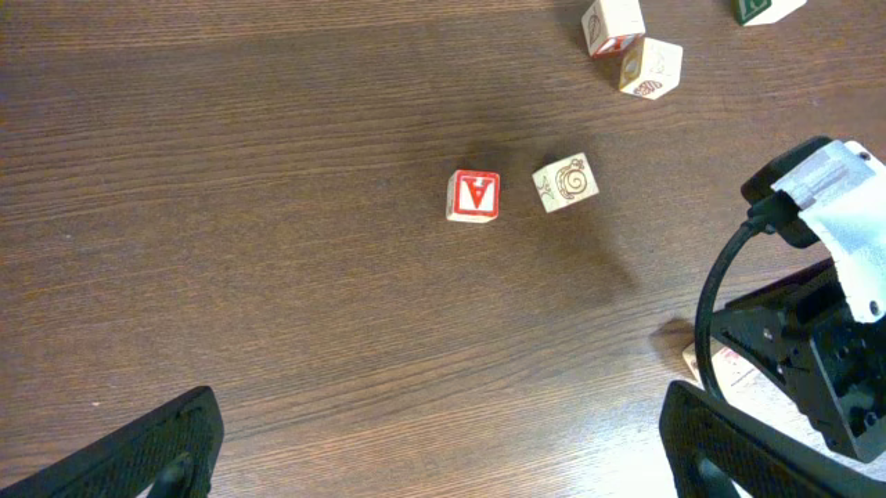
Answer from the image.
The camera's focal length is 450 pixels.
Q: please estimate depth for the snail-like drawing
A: 30.4 cm
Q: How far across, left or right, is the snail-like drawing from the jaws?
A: 8.2 cm to the right
